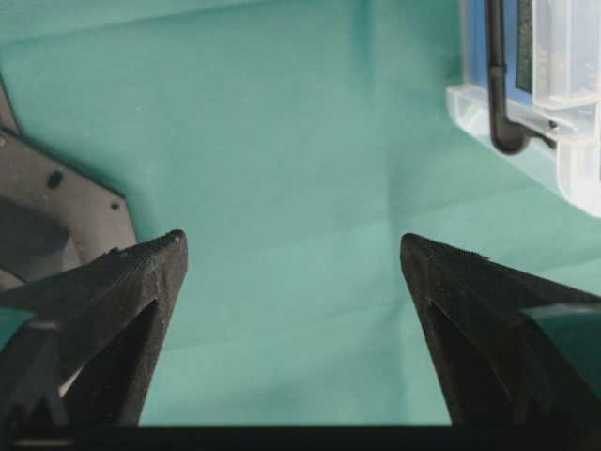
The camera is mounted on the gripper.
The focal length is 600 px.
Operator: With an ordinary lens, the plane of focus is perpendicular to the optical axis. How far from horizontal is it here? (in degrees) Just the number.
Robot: 25
